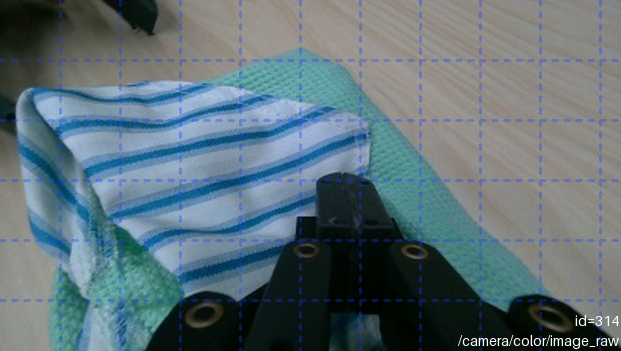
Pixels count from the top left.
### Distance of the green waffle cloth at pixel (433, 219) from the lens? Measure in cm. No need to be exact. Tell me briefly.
About 10 cm.

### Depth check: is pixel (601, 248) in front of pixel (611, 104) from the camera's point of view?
Yes.

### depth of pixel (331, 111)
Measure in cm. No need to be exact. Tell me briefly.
Estimated at 13 cm.

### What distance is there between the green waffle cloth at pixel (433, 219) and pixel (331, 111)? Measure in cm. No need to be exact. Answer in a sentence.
I get 6 cm.

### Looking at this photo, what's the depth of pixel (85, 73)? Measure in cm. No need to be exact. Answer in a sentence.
It's about 18 cm away.

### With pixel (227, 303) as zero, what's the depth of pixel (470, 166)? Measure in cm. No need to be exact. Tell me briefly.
Estimated 7 cm.

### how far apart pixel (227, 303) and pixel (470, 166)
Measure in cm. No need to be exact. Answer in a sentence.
That's roughly 11 cm.

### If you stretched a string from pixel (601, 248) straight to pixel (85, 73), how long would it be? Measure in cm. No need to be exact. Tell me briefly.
Looks like 25 cm.

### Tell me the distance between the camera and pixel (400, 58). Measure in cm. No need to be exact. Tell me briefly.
Approximately 16 cm.

